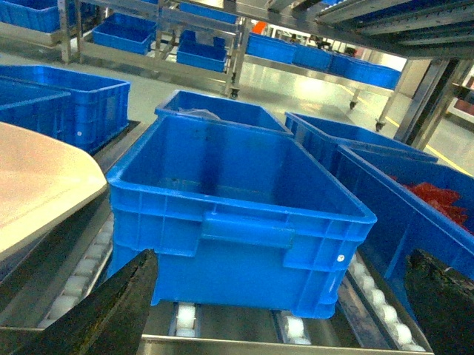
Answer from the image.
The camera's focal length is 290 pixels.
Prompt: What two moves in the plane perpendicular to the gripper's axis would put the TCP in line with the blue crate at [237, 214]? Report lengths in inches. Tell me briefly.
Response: You'd move 0.8 inches to the left and 4.9 inches down.

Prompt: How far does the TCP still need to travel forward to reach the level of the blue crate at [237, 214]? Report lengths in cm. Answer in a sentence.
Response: In the pointing direction, the distance still to close between the jaws and the blue crate at [237, 214] is 18.8 centimeters.

